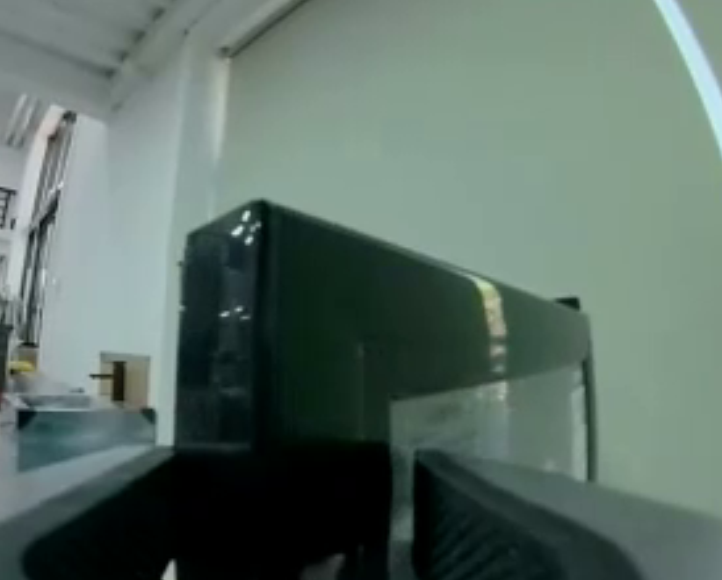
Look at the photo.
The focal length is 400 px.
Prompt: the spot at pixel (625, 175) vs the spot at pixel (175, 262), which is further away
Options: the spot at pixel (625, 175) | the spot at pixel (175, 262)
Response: the spot at pixel (175, 262)

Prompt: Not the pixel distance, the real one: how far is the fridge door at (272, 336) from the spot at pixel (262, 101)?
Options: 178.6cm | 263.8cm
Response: 178.6cm

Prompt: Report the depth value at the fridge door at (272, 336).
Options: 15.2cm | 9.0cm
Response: 9.0cm

